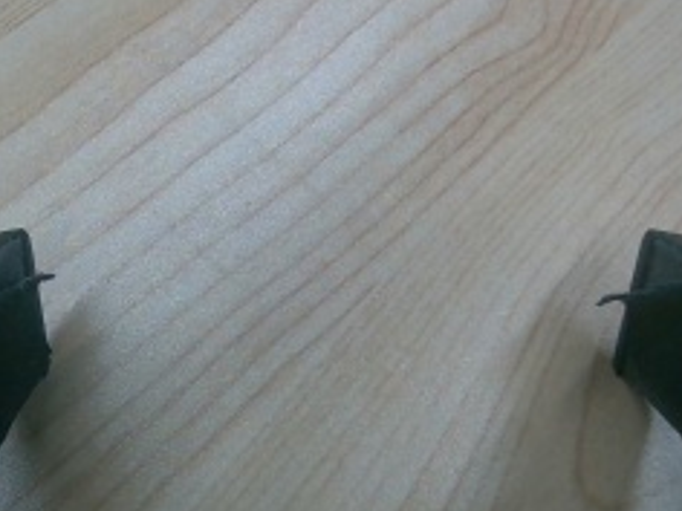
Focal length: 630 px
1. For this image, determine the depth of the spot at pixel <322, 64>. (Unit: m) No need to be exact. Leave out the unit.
0.12
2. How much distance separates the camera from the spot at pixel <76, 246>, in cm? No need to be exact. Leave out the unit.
10
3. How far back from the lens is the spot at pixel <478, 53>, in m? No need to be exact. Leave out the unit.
0.13
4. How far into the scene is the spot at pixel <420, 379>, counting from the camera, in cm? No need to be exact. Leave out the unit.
10
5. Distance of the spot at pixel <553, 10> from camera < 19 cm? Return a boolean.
True
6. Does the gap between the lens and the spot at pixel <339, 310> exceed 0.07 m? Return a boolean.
True
